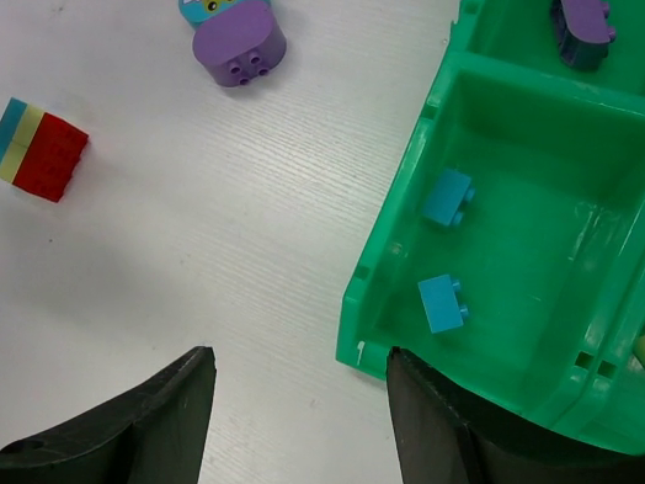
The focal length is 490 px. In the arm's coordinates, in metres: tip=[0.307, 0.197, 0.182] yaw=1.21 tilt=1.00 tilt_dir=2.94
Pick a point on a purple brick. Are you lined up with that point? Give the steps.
Purple brick: at (582, 24)
Where the gripper would land if lowered straight down: (361, 353)
Offset right in the picture ≈ 0.132 m
Offset up in the picture ≈ 0.188 m
Picture right, in the arm's axes = (cos(yaw), sin(yaw)) = (cos(1.21), sin(1.21)) = (0.353, 0.936)
Picture up, in the arm's axes = (-sin(yaw), cos(yaw)) = (-0.936, 0.353)
Move = offset right * picture right + offset up * picture up = 0.132 * (0.353, 0.936) + 0.188 * (-0.936, 0.353) = (-0.129, 0.190) m
New position = tip + move = (0.307, 0.197) + (-0.129, 0.190) = (0.178, 0.387) m
Distance to move = sqrt((-0.129)^2 + 0.190^2) = 0.230 m
Lined up (within 0.02 m)? 0.230 >= 0.02, so no
